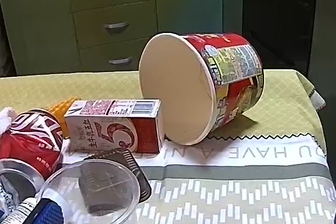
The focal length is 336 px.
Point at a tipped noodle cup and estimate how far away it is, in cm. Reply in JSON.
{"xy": [201, 86], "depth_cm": 35.6}
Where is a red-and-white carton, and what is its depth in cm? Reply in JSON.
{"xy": [114, 126], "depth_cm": 37.5}
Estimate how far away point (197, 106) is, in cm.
36.9
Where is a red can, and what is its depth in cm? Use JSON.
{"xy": [30, 140], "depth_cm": 32.1}
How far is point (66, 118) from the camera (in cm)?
37.9
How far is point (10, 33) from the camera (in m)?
1.625
